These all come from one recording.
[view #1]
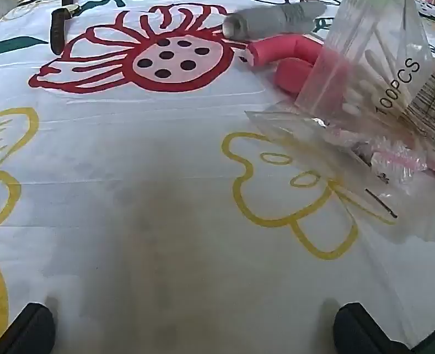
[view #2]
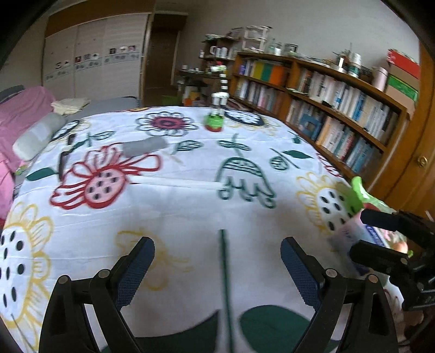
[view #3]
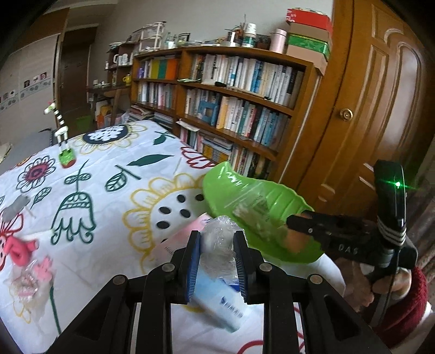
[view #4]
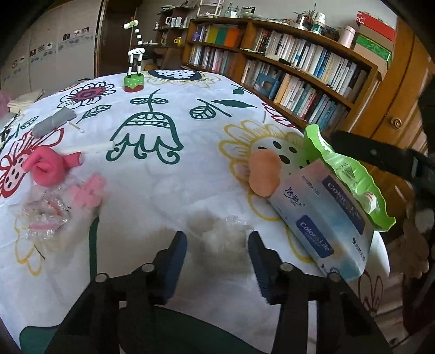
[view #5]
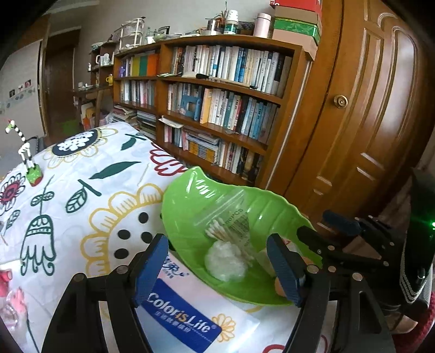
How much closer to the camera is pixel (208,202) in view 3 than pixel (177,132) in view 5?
85.6 centimetres.
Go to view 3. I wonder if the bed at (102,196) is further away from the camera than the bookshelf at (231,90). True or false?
False.
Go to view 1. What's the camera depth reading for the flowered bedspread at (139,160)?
15.7 centimetres.
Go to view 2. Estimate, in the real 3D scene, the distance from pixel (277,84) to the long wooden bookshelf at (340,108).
59.1 centimetres.
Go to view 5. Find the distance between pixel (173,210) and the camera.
20.4 centimetres.
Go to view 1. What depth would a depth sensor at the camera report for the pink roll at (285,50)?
19.7 centimetres.
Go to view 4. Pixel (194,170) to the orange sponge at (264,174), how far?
7.3 centimetres.
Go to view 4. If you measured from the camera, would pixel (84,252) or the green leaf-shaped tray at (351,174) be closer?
Pixel (84,252).
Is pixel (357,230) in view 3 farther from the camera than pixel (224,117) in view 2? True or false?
False.
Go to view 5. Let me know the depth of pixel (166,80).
87.5 centimetres.
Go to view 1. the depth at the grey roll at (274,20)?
25.9 centimetres.
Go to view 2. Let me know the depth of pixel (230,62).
163.9 centimetres.
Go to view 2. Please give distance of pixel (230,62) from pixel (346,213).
215.7 centimetres.
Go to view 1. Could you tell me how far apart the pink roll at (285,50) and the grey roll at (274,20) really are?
8.2 centimetres.
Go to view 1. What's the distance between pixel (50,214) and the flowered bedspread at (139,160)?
4.8 centimetres.
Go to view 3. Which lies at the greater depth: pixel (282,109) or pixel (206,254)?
Pixel (282,109).
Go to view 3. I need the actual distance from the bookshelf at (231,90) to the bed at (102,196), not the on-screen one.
83.7 centimetres.
